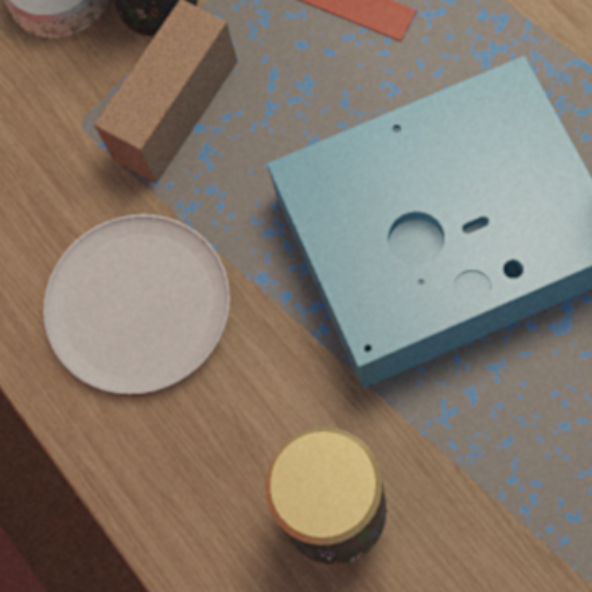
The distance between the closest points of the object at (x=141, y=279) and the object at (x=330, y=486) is 0.107 m.
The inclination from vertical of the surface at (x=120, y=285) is 90 deg.
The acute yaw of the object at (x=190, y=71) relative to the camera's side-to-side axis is 59 deg.
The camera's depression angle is 71 deg.
